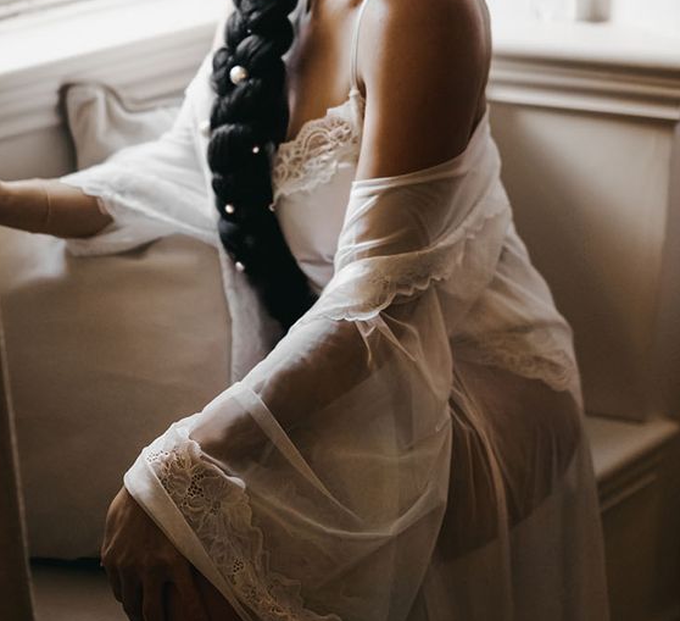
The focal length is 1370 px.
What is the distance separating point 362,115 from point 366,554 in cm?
48

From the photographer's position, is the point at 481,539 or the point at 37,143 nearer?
the point at 481,539

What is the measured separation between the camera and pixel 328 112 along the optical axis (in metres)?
1.57

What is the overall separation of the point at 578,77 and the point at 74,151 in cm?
72

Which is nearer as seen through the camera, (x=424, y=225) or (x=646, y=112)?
(x=424, y=225)

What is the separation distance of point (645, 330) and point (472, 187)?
0.53 m

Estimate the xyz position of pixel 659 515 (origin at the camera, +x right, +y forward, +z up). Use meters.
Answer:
(0.49, 2.13, -0.31)

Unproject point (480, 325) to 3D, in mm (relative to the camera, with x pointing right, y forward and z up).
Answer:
(170, 1661, -18)

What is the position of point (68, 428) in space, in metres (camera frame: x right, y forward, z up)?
(-0.34, 1.70, -0.15)

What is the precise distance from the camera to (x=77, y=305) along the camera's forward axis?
173 cm

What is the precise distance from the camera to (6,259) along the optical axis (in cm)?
175

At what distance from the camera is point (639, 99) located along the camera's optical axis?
1887 millimetres

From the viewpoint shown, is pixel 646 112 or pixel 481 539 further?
pixel 646 112

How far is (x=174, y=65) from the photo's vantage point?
208cm

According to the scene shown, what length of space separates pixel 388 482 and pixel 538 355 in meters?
0.33

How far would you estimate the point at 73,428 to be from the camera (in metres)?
1.70

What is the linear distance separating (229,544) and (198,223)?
0.58 meters

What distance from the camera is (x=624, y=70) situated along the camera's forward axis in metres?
1.87

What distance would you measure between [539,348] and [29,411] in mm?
636

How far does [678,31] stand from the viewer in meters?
1.90

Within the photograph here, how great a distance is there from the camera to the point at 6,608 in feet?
3.11
